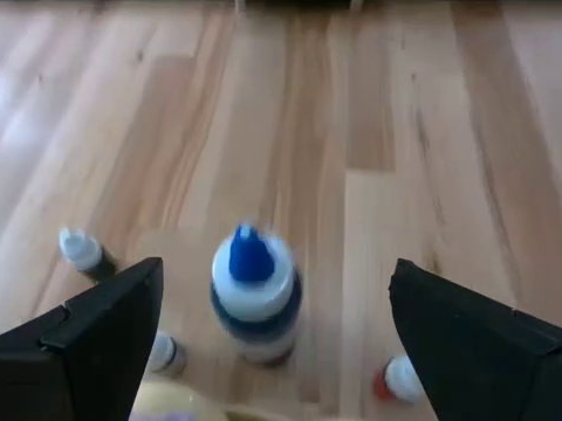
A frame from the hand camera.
**What's the depth to the spot at x=93, y=197? Measure in meters.**
0.251

**Estimate the camera's range to the spot at x=80, y=264. Measure in meters.**
0.194

**Is the spot at x=454, y=365 farther from the camera than the spot at x=545, y=186? Return a boolean.**
false

